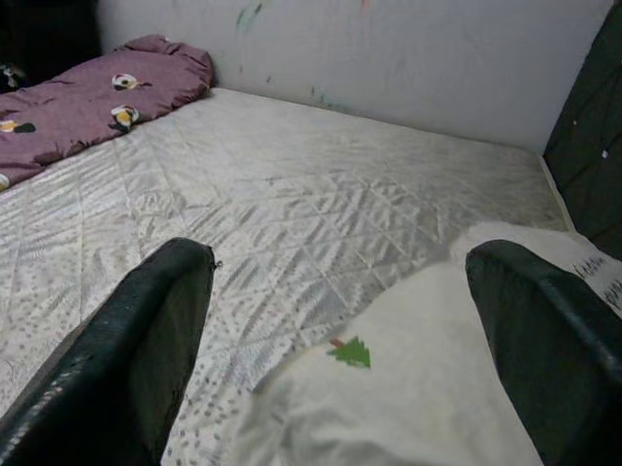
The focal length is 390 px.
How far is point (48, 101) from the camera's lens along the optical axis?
1.201 metres

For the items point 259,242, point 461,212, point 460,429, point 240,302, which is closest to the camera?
point 460,429

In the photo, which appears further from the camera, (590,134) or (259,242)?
(590,134)

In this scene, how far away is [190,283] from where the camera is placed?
0.276 feet

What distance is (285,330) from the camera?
587 mm

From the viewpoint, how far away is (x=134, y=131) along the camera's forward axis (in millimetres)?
1133

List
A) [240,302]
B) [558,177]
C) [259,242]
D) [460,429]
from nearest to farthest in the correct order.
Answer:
1. [460,429]
2. [240,302]
3. [259,242]
4. [558,177]

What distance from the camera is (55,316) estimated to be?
22.43 inches

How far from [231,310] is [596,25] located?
1.211 m

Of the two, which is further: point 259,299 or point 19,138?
point 19,138

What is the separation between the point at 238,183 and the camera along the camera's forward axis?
940 mm

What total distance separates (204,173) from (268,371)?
1.909 ft

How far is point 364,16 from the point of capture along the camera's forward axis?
4.201 feet

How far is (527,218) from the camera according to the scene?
36.42 inches

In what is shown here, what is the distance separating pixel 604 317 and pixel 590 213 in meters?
0.966

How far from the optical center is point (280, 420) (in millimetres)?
433

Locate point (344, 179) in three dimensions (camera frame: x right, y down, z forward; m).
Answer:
(0.089, -0.129, 1.011)

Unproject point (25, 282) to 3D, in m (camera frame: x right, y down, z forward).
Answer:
(-0.442, 0.081, 0.623)

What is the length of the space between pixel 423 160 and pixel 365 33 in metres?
0.491

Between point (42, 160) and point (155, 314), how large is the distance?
1048 mm

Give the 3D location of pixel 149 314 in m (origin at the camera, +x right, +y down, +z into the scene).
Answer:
(-0.026, 0.014, 0.066)

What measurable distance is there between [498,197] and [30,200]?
3.464 ft

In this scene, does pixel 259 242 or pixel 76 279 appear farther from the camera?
pixel 259 242
